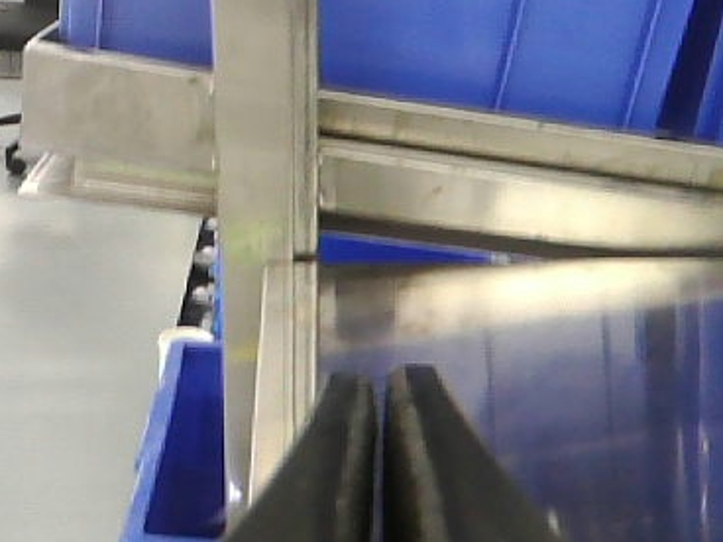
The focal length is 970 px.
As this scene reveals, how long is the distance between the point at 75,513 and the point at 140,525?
880mm

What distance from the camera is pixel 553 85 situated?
28.22 inches

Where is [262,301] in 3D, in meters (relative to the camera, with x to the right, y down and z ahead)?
(-0.065, 0.020, 0.642)

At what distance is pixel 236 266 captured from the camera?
2.087 feet

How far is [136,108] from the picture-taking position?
646mm

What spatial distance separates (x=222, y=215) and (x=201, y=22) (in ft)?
0.486

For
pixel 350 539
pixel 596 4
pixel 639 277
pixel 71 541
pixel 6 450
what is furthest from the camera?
pixel 6 450

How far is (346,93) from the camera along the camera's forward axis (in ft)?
2.164

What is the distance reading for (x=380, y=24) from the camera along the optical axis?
0.691 metres

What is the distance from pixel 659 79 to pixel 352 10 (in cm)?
23.7

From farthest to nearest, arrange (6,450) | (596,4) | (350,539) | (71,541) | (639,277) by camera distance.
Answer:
(6,450) > (71,541) > (596,4) > (639,277) > (350,539)

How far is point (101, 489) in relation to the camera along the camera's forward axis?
1.702 meters

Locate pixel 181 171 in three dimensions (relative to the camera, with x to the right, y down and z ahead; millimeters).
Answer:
(-124, -68, 666)

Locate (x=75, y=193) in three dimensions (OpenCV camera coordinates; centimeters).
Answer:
(-20.1, -5.5, 68.5)

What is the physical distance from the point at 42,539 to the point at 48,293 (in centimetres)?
89.8

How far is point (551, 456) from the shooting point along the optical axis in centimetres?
43.2

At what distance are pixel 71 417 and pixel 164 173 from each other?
1.331 meters

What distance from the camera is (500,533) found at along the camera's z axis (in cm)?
8.3

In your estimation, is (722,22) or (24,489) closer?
(722,22)

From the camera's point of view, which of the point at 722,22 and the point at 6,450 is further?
the point at 6,450

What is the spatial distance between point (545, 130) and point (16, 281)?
201.3 centimetres

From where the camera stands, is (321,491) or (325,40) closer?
(321,491)

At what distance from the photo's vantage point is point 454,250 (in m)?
0.663
